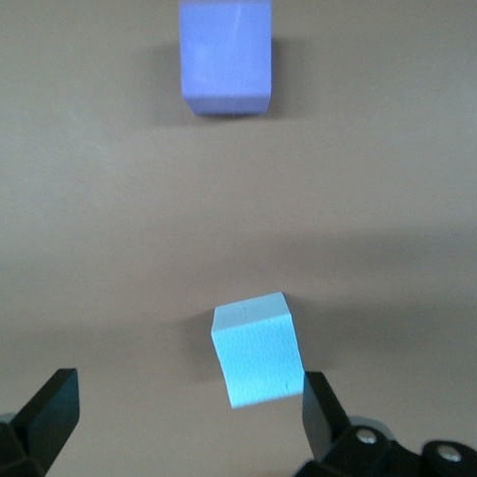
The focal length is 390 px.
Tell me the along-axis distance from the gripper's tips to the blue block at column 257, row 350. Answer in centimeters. about 11.0 centimeters
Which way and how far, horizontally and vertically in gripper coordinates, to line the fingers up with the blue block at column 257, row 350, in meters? 0.039 meters right and 0.033 meters down
